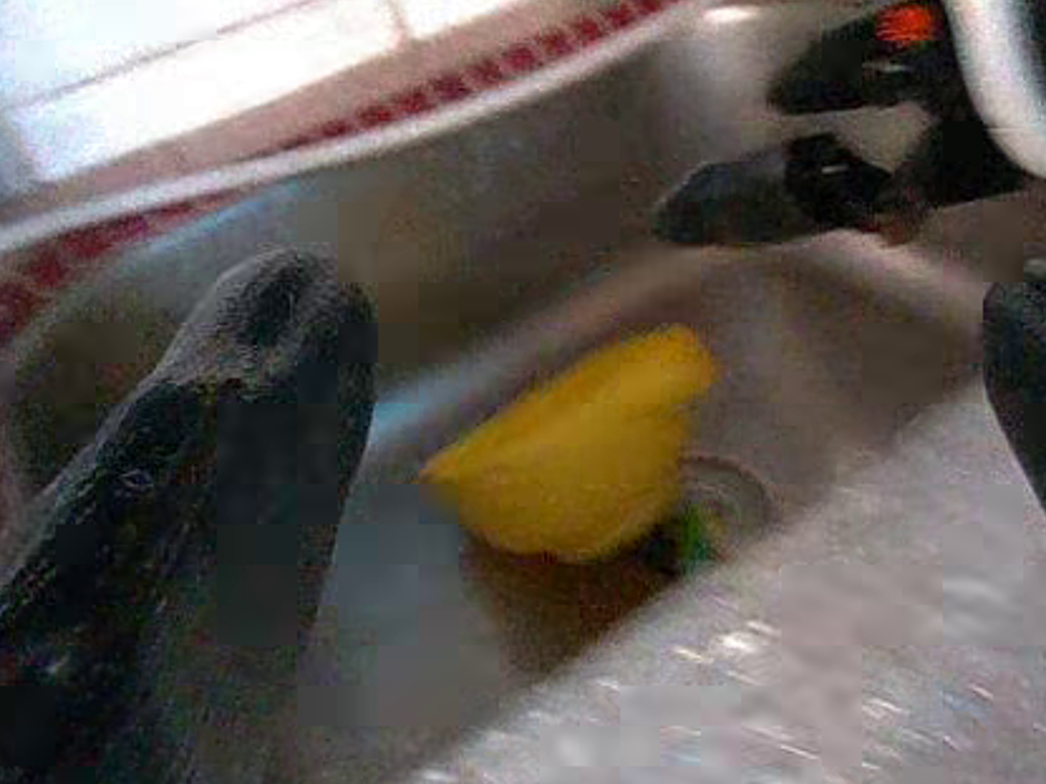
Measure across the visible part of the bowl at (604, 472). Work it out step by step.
True span ≈ 7.4 cm
Endpoints: (544, 383), (645, 534)
Span in the image = √((645 − 544)² + (534 − 383)²) = 182 px
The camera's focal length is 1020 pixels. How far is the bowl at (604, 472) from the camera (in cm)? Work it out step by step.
Depth = focal length × true span / span in the image = 1020 × 7.4 / 182 = 41.5 cm
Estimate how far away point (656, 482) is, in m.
0.412
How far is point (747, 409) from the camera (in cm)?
47.1
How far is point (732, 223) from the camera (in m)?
0.336
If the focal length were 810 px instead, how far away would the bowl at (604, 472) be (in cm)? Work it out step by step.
Depth = focal length × true span / span in the image = 810 × 7.4 / 182 = 32.9 cm
